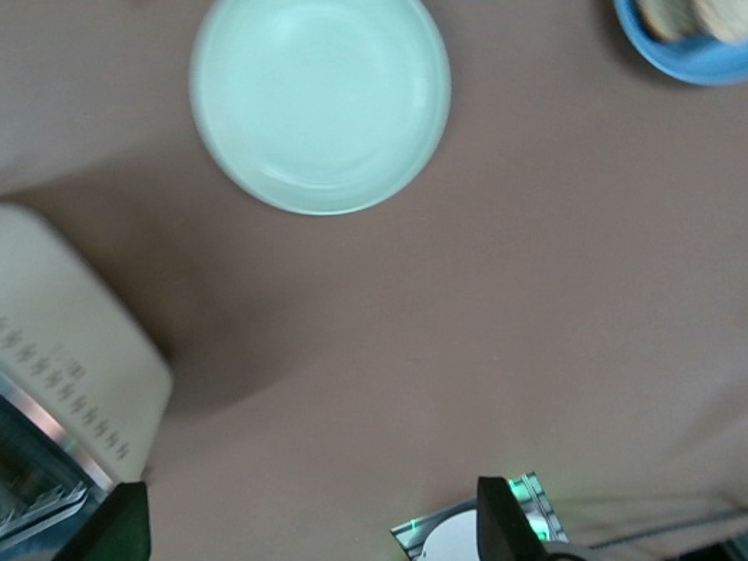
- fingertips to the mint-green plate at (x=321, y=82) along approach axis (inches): 12.0
